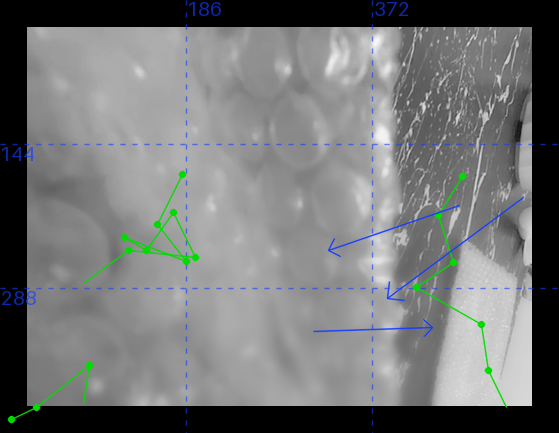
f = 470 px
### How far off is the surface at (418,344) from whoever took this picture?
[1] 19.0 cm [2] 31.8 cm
[2] 31.8 cm

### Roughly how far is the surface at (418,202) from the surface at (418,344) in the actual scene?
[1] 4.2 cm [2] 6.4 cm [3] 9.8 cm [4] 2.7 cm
[3] 9.8 cm

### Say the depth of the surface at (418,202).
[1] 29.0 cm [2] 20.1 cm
[1] 29.0 cm

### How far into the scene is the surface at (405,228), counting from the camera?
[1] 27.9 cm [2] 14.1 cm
[1] 27.9 cm

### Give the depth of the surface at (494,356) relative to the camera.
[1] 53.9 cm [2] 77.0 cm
[1] 53.9 cm

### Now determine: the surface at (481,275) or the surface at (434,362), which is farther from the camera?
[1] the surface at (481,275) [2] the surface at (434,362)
[1] the surface at (481,275)

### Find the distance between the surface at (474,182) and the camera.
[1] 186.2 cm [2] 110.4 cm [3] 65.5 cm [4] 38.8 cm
[4] 38.8 cm

